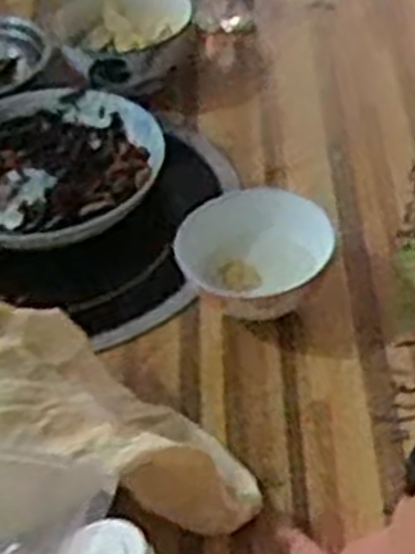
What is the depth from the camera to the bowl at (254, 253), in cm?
78.9
